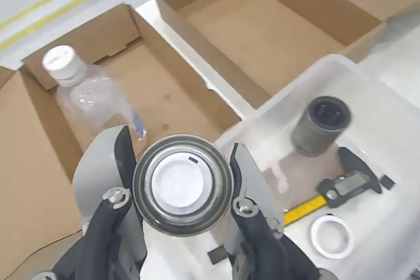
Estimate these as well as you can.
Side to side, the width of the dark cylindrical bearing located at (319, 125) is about 51 mm.
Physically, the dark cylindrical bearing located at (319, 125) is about 86 mm in length.
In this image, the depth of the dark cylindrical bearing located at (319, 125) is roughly 267 mm.
